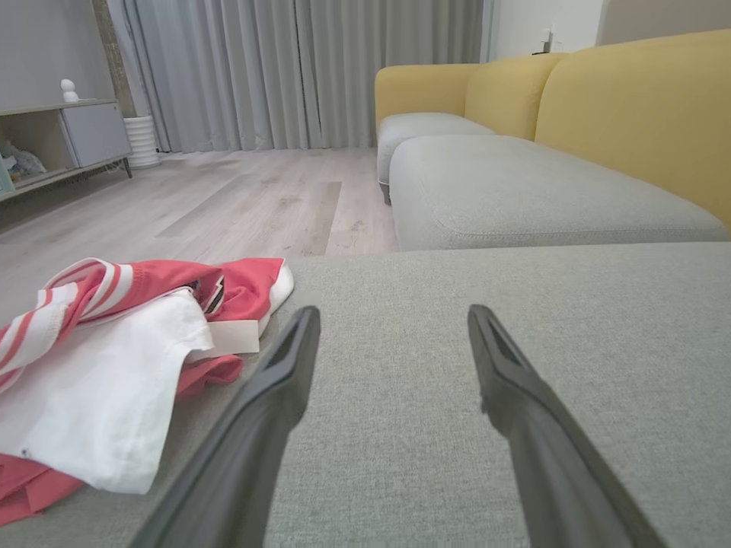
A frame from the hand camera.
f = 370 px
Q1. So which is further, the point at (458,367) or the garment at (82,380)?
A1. That's the point at (458,367).

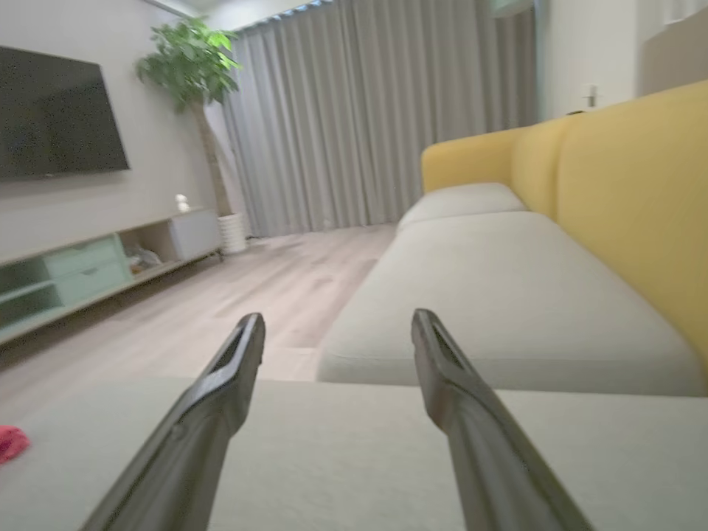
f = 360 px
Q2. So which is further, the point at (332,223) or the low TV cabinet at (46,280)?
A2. That's the point at (332,223).

